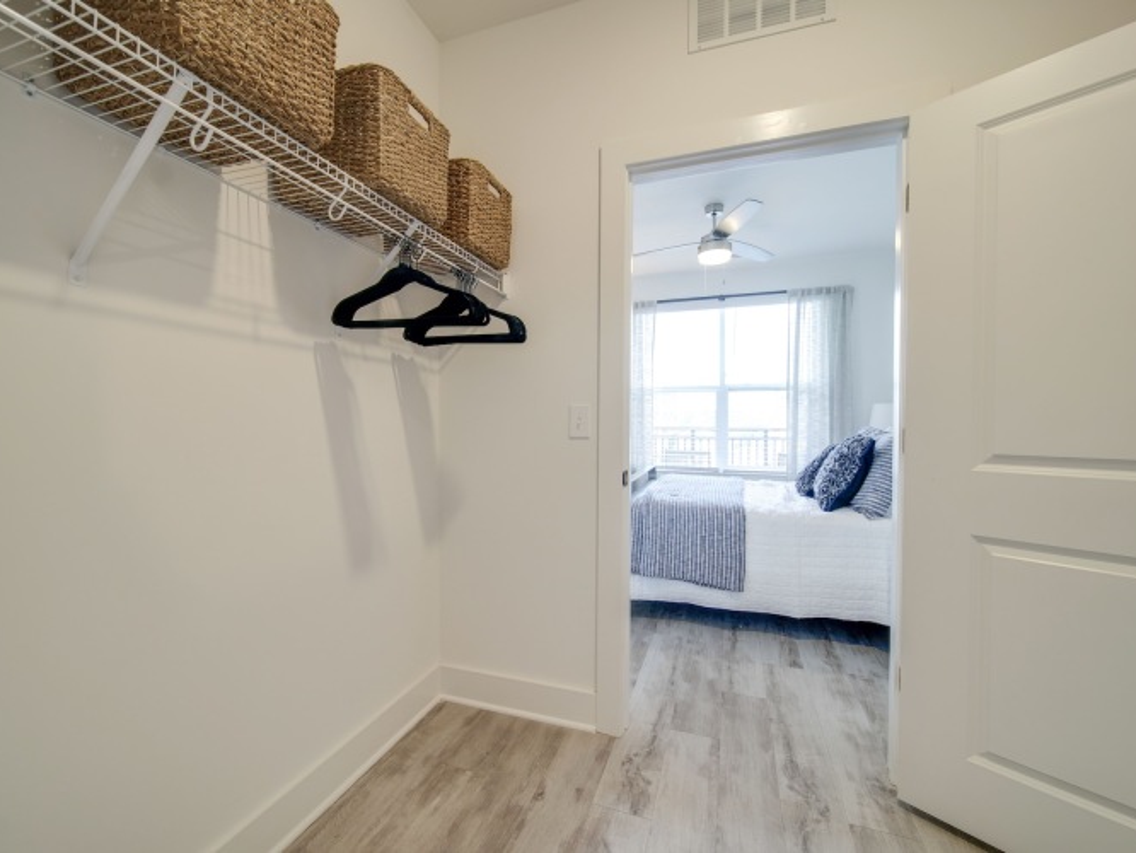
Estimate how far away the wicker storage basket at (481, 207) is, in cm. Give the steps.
Opposite edges: (452, 158), (503, 270)
Physical span ≈ 39.5 cm
Span in pixels = sqrt((503 - 452)^2 + (270 - 158)^2) = 123 px
Focal length ≈ 490 px
Depth = focal length * physical span / span in pixels = 490 * 39.5 / 123 = 157.4 cm
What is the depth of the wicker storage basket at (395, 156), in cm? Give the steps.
Opposite edges: (338, 70), (441, 226)
Physical span ≈ 44.4 cm
Span in pixels = sqrt((441 - 338)^2 + (226 - 70)^2) = 187 px
Depth = focal length * physical span / span in pixels = 490 * 44.4 / 187 = 116.3 cm
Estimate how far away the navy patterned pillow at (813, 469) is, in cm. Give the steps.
Opposite edges: (829, 444), (805, 497)
Physical span ≈ 38.7 cm
Span in pixels = sqrt((829 - 805)^2 + (497 - 444)^2) = 58 px
Depth = focal length * physical span / span in pixels = 490 * 38.7 / 58 = 326.9 cm
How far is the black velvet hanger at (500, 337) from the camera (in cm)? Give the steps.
Opposite edges: (403, 333), (527, 328)
Physical span ≈ 37.7 cm
Span in pixels = sqrt((527 - 403)^2 + (333 - 328)^2) = 124 px
Depth = focal length * physical span / span in pixels = 490 * 37.7 / 124 = 149.0 cm
